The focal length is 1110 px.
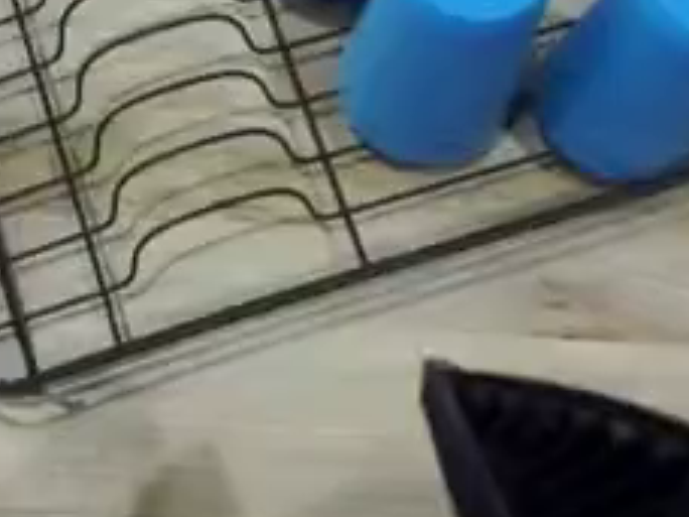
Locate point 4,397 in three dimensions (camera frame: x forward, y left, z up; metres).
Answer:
(0.458, 0.146, -0.060)

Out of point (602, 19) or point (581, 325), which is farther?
point (581, 325)

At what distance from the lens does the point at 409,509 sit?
1.532 ft

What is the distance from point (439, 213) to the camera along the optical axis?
0.498m

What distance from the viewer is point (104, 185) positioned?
487 millimetres

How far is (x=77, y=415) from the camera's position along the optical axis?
1.514 ft

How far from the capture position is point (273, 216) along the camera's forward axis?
1.613ft

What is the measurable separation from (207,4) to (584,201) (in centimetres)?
19.1

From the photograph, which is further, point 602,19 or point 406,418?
point 406,418

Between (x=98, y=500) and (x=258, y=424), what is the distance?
0.246 ft

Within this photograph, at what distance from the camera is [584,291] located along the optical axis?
0.499 meters

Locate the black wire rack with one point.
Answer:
[176,188]

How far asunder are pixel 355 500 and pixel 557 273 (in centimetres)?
13.2

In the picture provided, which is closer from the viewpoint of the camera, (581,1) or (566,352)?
(566,352)

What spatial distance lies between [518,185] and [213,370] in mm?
157

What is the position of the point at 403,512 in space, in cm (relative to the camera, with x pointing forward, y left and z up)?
(46.6, -2.3, -10.6)

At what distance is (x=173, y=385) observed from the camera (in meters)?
0.469

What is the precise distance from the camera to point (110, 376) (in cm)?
46.8
